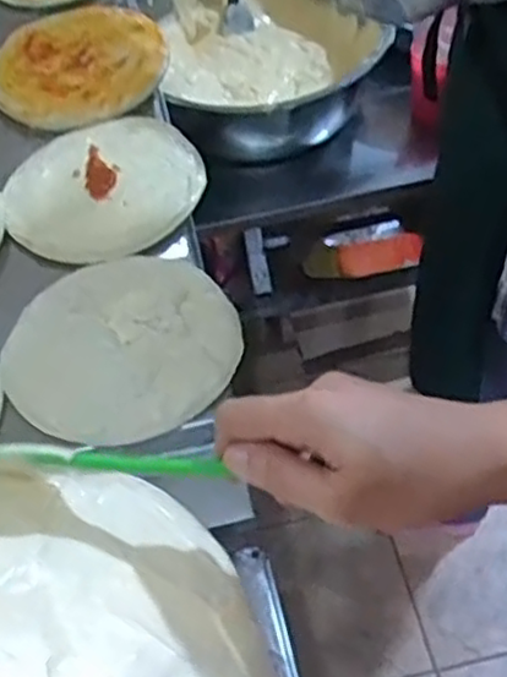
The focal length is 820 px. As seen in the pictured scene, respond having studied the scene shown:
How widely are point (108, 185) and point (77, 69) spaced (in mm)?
212

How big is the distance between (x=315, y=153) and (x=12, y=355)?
0.645m

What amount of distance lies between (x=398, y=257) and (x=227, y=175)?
0.735 meters

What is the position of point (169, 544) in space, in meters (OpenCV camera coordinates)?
(-0.043, 0.104, 0.410)

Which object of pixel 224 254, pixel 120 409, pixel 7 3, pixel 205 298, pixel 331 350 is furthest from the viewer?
pixel 224 254

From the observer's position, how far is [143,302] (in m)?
0.722

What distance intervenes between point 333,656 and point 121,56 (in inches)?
36.13

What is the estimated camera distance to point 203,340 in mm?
695

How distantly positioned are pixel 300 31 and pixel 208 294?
78.0cm

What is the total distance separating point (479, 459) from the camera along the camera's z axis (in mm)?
320

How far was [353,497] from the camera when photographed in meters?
0.325

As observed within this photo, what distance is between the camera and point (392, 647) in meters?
1.283

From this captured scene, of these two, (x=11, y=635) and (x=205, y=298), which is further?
(x=205, y=298)

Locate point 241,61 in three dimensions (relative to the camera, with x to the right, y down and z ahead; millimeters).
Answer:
(-18, -420, 1270)

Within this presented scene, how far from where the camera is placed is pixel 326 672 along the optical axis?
124.0cm

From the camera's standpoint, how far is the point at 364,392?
34.6cm

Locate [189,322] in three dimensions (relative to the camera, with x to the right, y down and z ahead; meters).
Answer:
(-0.056, -0.013, 0.710)

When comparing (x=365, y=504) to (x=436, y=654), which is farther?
(x=436, y=654)

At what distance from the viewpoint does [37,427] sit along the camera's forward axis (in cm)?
64.8

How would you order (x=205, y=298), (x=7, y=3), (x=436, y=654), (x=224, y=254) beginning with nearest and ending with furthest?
(x=205, y=298) < (x=7, y=3) < (x=436, y=654) < (x=224, y=254)

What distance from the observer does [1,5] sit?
1091mm

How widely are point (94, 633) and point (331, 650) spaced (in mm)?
1000

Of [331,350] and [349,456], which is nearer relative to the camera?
[349,456]
